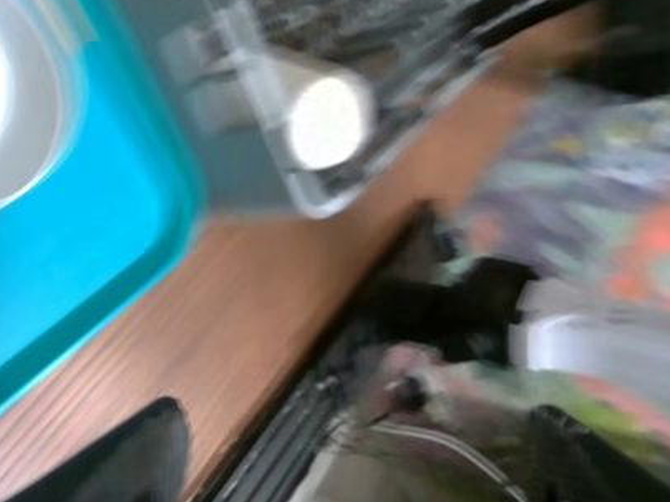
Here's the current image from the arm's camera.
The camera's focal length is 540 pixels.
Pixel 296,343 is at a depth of 47.3cm.
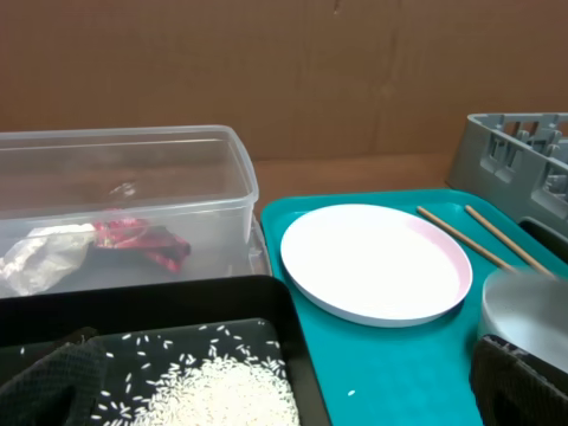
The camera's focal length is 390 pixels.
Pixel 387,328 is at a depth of 32.5cm.
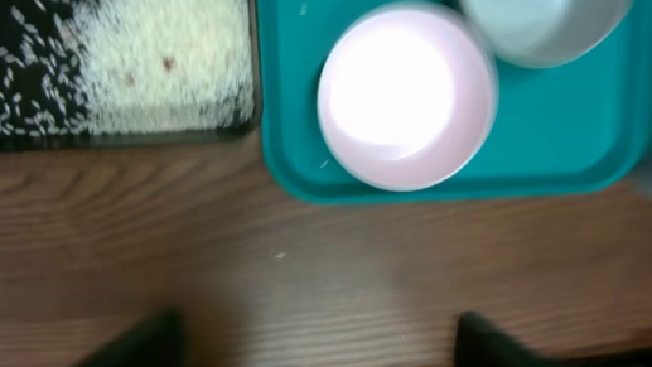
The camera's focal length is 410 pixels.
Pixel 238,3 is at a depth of 29.8cm.
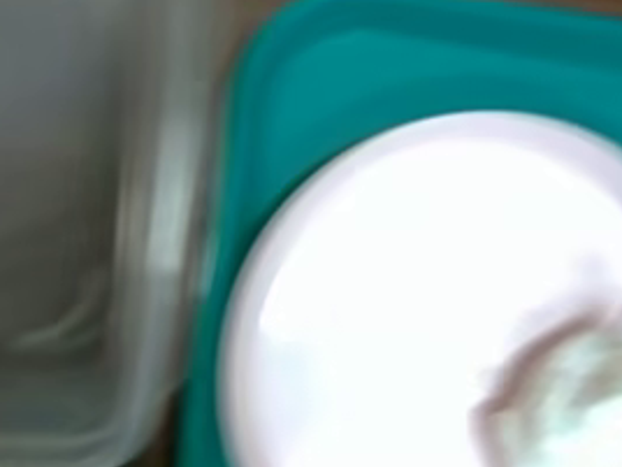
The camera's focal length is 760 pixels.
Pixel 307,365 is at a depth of 27.8cm.
